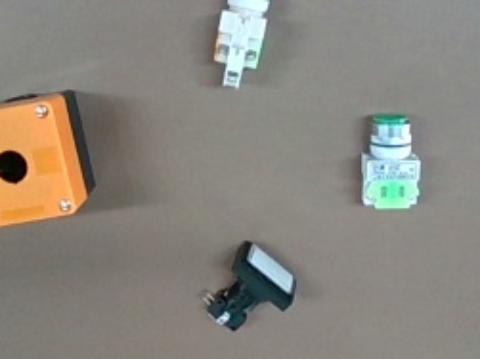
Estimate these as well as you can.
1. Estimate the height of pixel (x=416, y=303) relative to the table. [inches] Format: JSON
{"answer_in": 0.0}
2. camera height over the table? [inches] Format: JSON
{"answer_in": 20.8}
